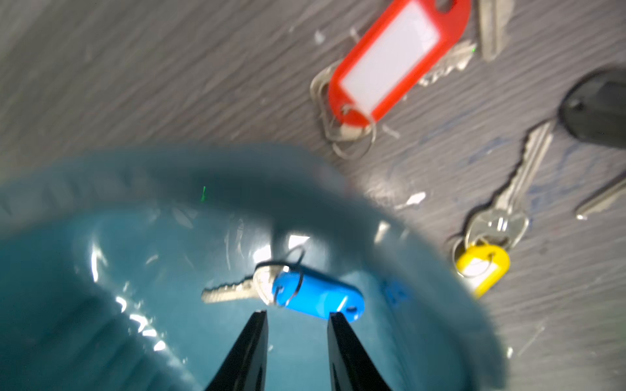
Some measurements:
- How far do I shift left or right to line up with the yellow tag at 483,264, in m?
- Something like 0.079 m to the right.
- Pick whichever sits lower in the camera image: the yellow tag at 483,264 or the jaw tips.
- The jaw tips are lower in the camera image.
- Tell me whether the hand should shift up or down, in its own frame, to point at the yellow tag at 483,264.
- To aim directly at the yellow tag at 483,264, the end effector must shift, in its own frame, up.
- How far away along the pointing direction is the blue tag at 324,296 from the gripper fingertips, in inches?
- Something like 0.6 in.
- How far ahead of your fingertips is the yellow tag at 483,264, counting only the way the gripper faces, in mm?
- Roughly 12 mm ahead of the tips.
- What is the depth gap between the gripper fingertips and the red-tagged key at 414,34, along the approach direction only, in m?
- Roughly 0.017 m.
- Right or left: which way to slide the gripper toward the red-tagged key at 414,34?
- The red-tagged key at 414,34? right.
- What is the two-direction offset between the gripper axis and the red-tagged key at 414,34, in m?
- You'd move 0.033 m to the right and 0.099 m up.
